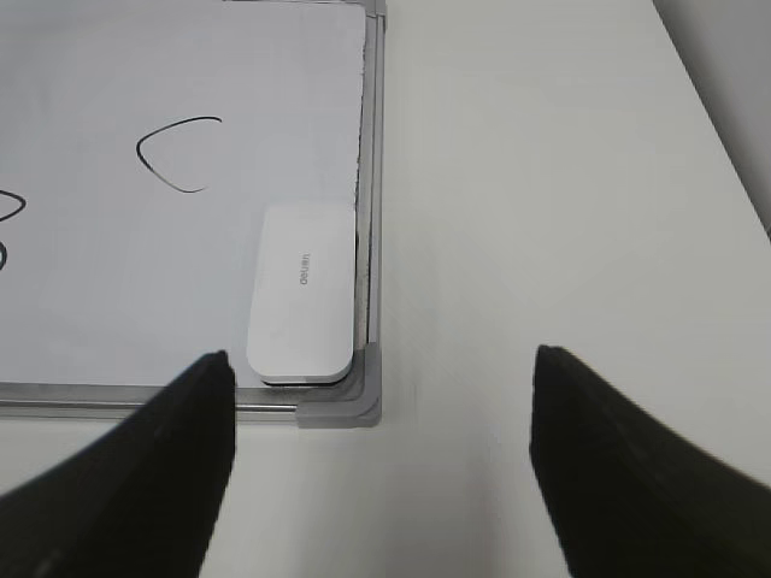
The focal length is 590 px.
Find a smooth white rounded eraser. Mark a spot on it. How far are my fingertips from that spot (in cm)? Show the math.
Where the fingertips would meet: at (382, 391), depth ≈ 12.1 cm
Smooth white rounded eraser: at (302, 294), depth ≈ 39.3 cm
Ahead = object depth - fingertip depth = 39.3 - 12.1 = 27.2 cm
Right of the fingertips ≈ -5.6 cm
Down from the fingertips ≈ -0.7 cm
Distance = √(ahead² + right² + down²) = √(27.2² + (-5.6)² + (-0.7)²) = 27.8 cm
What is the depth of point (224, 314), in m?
0.385
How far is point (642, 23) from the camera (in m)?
0.595
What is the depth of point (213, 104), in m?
0.505
